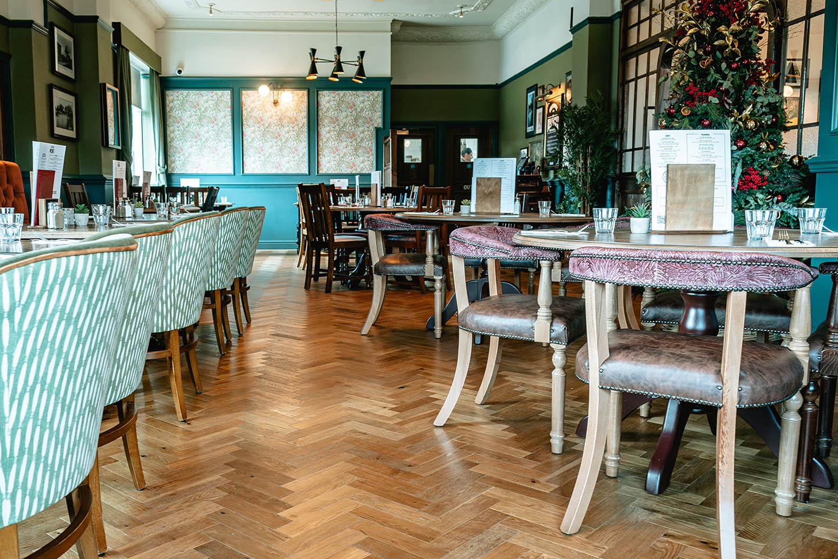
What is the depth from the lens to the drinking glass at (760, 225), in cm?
199.6
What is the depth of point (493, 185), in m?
4.109
